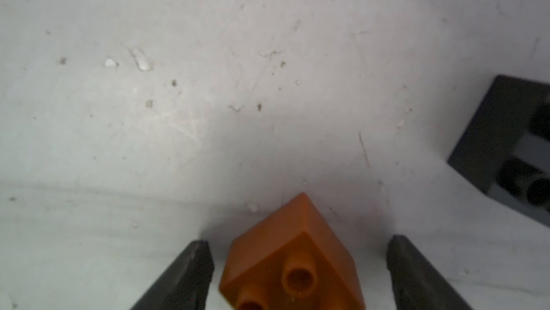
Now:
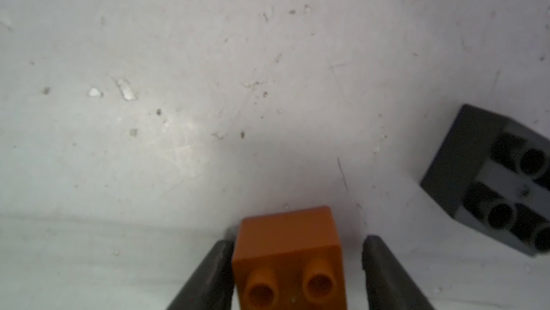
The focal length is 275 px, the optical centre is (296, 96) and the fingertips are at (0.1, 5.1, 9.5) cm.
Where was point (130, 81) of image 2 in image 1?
[144, 51]
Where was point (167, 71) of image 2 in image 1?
[182, 40]
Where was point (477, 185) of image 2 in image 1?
[513, 160]
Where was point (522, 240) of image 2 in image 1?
out of view
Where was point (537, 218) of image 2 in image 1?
out of view
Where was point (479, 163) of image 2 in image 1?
[516, 136]
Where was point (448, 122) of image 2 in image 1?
[480, 95]
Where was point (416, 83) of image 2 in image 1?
[445, 52]
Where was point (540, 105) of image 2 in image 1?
out of view
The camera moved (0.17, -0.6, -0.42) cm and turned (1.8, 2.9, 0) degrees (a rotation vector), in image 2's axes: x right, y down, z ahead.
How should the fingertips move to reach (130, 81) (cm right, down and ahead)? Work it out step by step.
In image 1: (144, 51)
Lens distortion: small
Without the rotation = (144, 51) rotated by (-1.8, -2.9, 0) degrees = (126, 59)
Shift in y = 59 − 81 = -22 px
Pixels from centre = 59 − 96 = -37 px
Depth = (focal length × move down − pixels from centre × move ahead) ÷ shift = (275 × (-0.6) − (-37) × (-0.42)) ÷ (-22) = (-165 − 15.54) ÷ (-22) = -180.54 ÷ (-22) = 8.2 cm
Right of the camera = (x − centre x) × depth ÷ focal length = (130 − 296) × 8.2 ÷ 275 = -4.9 cm
Down from the camera = (y − centre y) × depth ÷ focal length = (81 − 96) × 8.2 ÷ 275 = -0.4 cm
Offset = (right, down, depth) − fingertips = (-4.9, -0.4, 8.2) − (0.1, 5.1, 9.5) = (-5.0, -5.5, -1.3) cm
Is that point where the fingertips would close? no
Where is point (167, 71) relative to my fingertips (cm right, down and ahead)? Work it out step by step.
In image 1: (182, 40)
Lens distortion: small
Without the rotation = (182, 40) rotated by (-1.8, -2.9, 0) degrees = (166, 48)
Shift in y = 48 − 71 = -23 px
Pixels from centre = 48 − 96 = -48 px
Depth = (focal length × move down − pixels from centre × move ahead) ÷ shift = (275 × (-0.6) − (-48) × (-0.42)) ÷ (-23) = (-165 − 20.16) ÷ (-23) = -185.16 ÷ (-23) = 8.1 cm
Right of the camera = (x − centre x) × depth ÷ focal length = (167 − 296) × 8.1 ÷ 275 = -3.8 cm
Down from the camera = (y − centre y) × depth ÷ focal length = (71 − 96) × 8.1 ÷ 275 = -0.7 cm
Offset = (right, down, depth) − fingertips = (-3.8, -0.7, 8.1) − (0.1, 5.1, 9.5) = (-3.9, -5.8, -1.4) cm
Is that point where the fingertips would close? no
